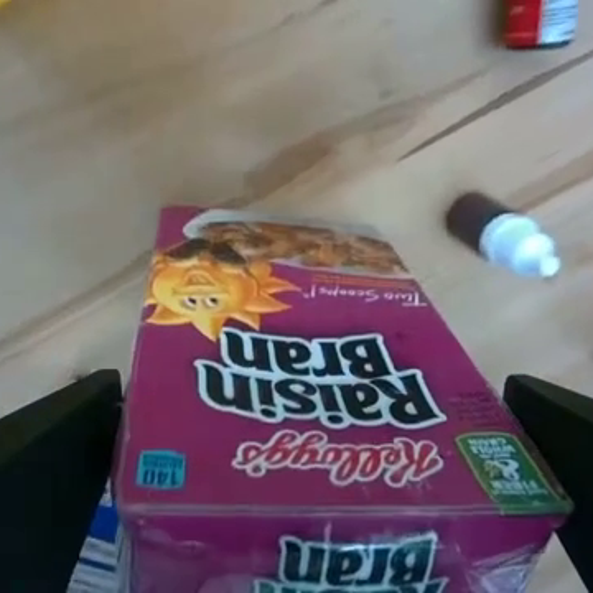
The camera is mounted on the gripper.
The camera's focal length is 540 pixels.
- the pink carton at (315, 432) from gripper fingertips: 1 inch
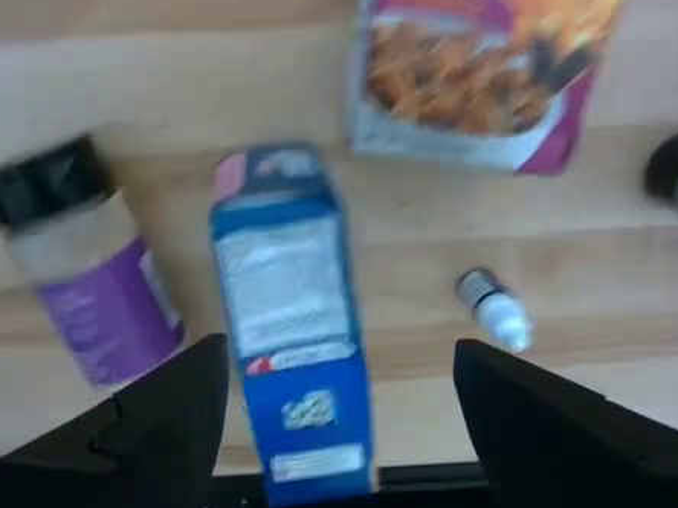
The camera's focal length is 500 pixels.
- the blue carton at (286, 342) from gripper fingertips: 2 inches
